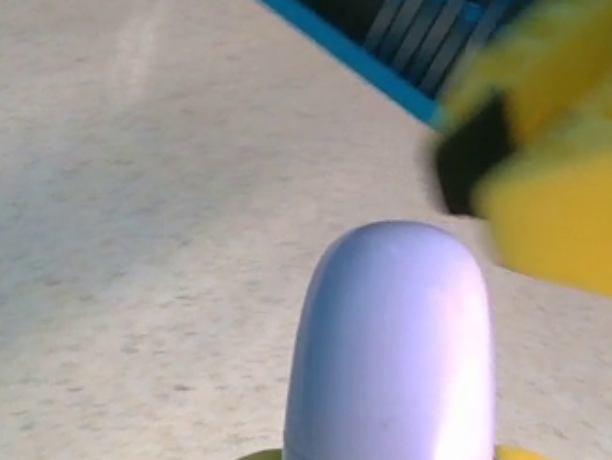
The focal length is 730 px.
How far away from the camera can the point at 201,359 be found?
0.38m

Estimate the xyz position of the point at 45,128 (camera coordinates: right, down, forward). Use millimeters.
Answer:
(-158, -62, 463)

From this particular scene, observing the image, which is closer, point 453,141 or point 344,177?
point 453,141

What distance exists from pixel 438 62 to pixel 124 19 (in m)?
0.30

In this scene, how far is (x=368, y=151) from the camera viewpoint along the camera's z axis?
599 mm

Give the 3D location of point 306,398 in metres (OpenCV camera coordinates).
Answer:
(0.000, 0.015, 0.066)

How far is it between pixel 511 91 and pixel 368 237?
0.263 feet

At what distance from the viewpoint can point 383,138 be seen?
62.3cm

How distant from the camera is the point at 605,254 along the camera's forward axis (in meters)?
0.11

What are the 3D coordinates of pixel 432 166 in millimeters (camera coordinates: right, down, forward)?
(25, -13, 142)

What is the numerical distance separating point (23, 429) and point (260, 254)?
0.18 meters

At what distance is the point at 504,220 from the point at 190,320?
0.30m

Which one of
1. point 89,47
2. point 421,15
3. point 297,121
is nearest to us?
point 89,47

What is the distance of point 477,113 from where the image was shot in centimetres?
14.0

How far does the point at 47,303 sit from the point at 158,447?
0.305ft

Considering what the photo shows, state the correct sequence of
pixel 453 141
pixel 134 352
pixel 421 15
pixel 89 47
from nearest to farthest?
1. pixel 453 141
2. pixel 134 352
3. pixel 89 47
4. pixel 421 15

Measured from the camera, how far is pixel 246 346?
40.1 centimetres

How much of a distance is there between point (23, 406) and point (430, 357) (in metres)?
0.30

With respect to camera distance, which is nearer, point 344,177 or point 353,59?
point 344,177

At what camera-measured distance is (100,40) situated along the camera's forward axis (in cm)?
55.7

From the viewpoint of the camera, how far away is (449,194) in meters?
0.14

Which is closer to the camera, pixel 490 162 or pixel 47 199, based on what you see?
pixel 490 162

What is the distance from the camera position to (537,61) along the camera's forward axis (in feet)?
0.46
